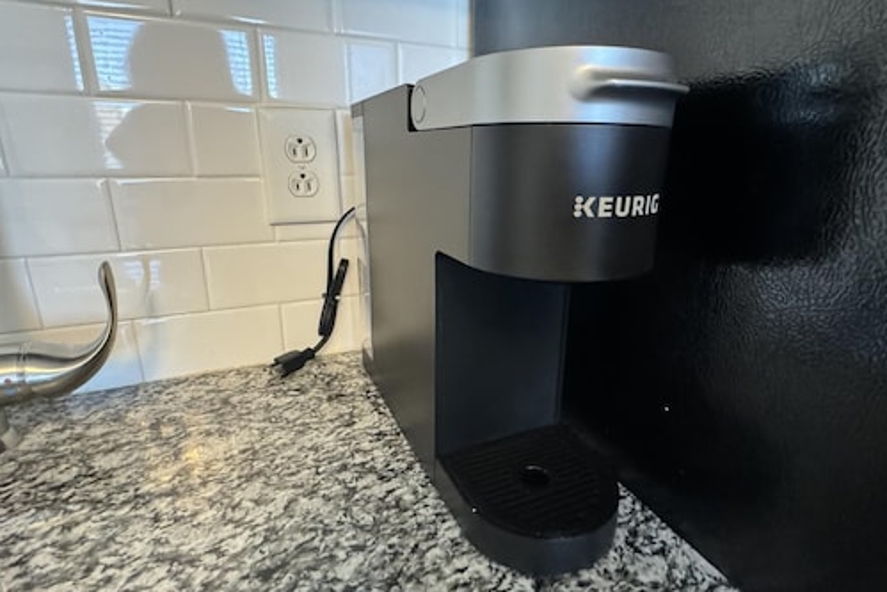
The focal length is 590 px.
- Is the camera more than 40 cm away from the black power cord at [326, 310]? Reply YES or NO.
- YES
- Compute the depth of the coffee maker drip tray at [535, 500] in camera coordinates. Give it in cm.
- Estimated at 36.8 cm.
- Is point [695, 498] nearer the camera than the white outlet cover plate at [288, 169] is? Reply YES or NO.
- YES
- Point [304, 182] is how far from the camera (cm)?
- It's about 58.4 cm away.
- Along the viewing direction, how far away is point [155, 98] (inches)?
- About 20.0 in.
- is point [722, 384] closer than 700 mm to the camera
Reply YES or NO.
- YES
